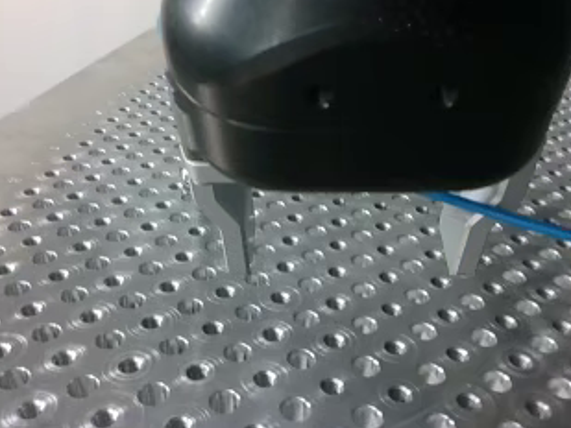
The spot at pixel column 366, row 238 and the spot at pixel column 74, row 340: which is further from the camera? spot at pixel column 366, row 238
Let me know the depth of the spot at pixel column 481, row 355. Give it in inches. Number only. 7.1
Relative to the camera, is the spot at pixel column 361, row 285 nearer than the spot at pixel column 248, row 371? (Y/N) N
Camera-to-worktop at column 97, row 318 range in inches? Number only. 7.4
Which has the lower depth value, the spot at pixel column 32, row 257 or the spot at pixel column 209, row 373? spot at pixel column 209, row 373
